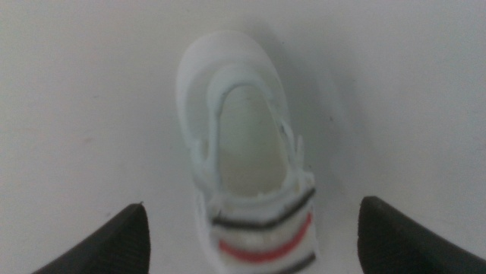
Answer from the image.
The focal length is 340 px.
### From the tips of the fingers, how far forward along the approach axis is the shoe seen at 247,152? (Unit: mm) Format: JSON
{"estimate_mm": 49}

